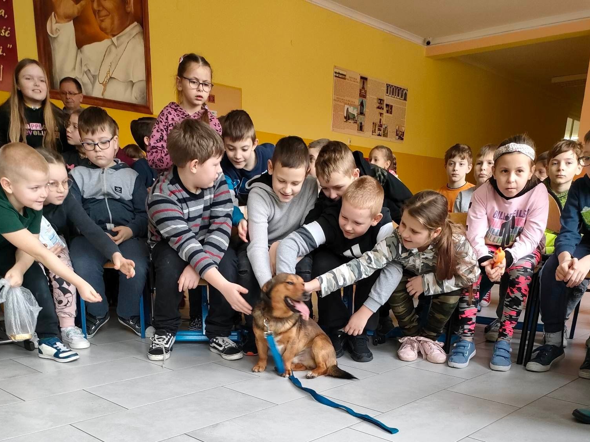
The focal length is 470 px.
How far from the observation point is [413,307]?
2439 mm

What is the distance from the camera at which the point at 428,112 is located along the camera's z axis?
808 centimetres

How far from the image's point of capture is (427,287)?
224 centimetres

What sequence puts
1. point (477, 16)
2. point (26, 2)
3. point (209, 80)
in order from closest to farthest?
1. point (209, 80)
2. point (26, 2)
3. point (477, 16)

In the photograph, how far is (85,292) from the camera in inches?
76.2

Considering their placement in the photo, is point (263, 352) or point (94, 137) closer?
point (263, 352)

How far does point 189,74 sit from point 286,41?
3338 millimetres

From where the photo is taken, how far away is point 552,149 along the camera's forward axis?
115 inches

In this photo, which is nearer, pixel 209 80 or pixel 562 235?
pixel 562 235

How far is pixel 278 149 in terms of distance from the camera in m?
2.29

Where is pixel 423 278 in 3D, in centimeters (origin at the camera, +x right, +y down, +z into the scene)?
(62, 28, 225)

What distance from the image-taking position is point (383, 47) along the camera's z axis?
7.12 m

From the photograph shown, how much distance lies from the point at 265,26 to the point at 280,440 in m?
5.07

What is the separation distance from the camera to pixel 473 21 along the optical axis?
7012 mm

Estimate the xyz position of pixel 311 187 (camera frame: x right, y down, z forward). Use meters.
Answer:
(0.09, -0.18, 2.52)

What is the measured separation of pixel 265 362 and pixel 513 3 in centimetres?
641

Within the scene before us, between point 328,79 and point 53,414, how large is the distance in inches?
220

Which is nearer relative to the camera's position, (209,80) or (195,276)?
(195,276)

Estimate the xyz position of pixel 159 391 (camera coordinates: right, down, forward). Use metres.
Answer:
(-0.52, 0.66, 1.79)

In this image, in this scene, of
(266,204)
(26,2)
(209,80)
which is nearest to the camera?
(266,204)

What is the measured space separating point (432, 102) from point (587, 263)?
258 inches

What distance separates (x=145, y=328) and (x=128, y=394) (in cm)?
89

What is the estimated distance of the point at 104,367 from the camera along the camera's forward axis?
2.06m
